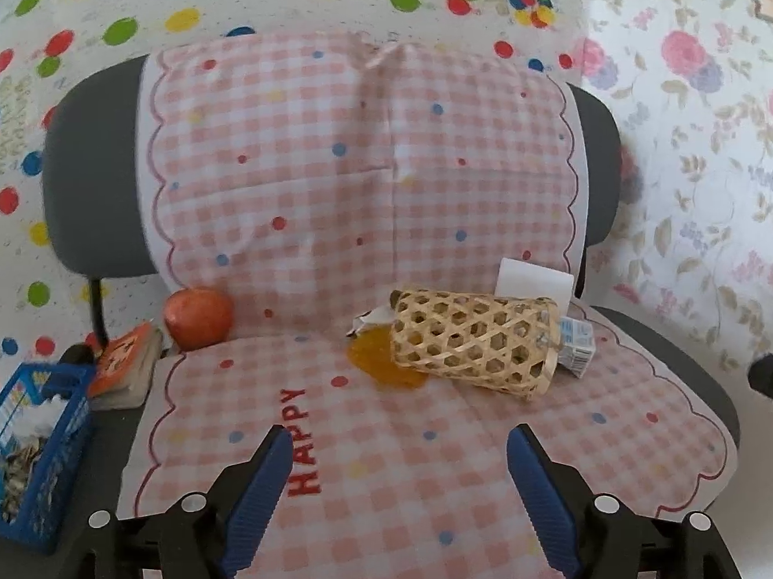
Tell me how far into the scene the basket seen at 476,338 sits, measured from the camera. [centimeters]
26.8 centimeters.
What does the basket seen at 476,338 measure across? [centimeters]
7.3 centimeters.
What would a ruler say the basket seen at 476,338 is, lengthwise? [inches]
5.3 inches.
